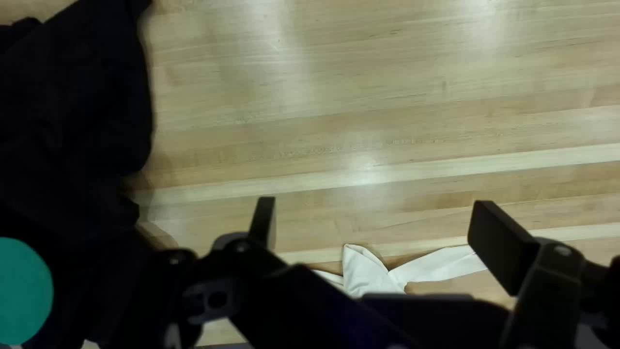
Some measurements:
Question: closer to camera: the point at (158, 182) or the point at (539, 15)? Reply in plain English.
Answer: It's the point at (539, 15).

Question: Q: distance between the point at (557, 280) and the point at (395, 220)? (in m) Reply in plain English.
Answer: Estimated: 0.430 metres.

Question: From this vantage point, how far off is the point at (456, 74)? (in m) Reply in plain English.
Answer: That's 0.415 metres.

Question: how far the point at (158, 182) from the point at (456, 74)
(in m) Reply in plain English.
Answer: Somewhere around 0.405 metres.

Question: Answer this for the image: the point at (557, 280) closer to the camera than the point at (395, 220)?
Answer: Yes.

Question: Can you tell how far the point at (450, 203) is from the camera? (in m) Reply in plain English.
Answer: About 0.504 metres from the camera.

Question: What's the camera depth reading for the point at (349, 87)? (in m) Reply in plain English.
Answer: Estimated at 0.421 metres.

